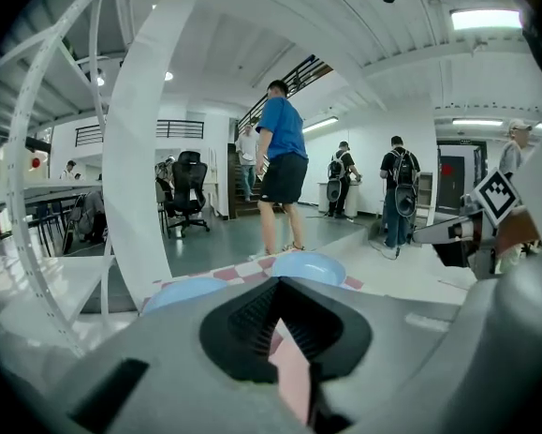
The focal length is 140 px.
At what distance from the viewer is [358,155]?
2.758m

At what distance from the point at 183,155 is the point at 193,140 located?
468.1 cm

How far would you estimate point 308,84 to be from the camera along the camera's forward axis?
2.093 m

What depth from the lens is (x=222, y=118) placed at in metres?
2.381

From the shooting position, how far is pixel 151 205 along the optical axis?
25.80 inches

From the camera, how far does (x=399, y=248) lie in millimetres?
1673

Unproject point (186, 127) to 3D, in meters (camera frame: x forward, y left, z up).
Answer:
(4.818, 3.629, 3.775)

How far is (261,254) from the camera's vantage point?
4.758ft

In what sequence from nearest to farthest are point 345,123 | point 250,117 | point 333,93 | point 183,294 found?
point 183,294
point 333,93
point 345,123
point 250,117

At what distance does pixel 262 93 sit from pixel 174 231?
304.04 inches

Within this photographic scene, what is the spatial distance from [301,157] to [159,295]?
1.127 meters

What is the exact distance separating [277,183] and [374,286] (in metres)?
1.436

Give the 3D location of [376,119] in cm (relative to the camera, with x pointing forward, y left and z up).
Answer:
(218.5, -229.0, 207.6)

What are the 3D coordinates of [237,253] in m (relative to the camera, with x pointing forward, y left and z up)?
(1.454, 0.355, -0.388)

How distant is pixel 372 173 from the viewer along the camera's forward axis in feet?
8.541

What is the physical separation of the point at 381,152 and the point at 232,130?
256.99 inches

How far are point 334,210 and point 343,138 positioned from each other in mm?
1865

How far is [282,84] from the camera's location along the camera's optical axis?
98.9cm

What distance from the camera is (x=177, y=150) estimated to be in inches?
187.84

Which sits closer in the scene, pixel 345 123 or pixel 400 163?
pixel 400 163

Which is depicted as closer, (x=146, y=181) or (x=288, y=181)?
(x=146, y=181)

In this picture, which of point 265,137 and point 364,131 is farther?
point 364,131

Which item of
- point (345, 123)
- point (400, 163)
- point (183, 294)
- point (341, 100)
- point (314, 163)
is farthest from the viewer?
point (314, 163)
